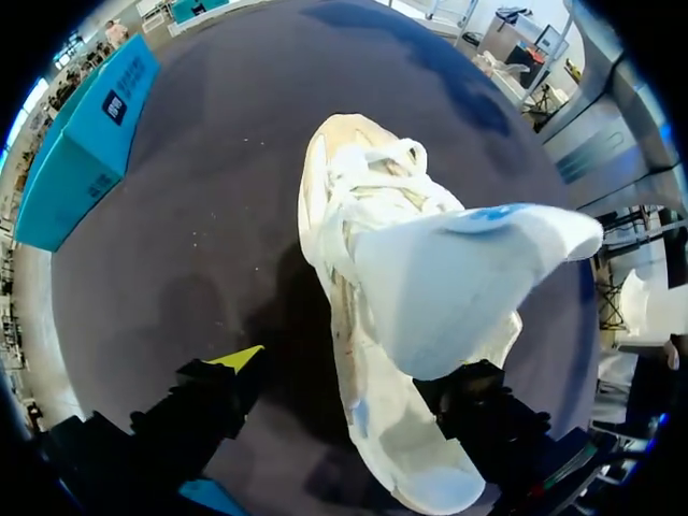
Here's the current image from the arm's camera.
What's the camera's distance to point (317, 115)?
A. 211 millimetres
B. 141 millimetres

A

If you measured from the camera, how much farther would point (526, 302) be than point (161, 340)?
A. 27 millimetres
B. 250 millimetres
C. 57 millimetres
D. 120 millimetres

A

From point (259, 303), how far is point (317, 115)?
A. 203 millimetres
B. 132 millimetres
C. 87 millimetres

A

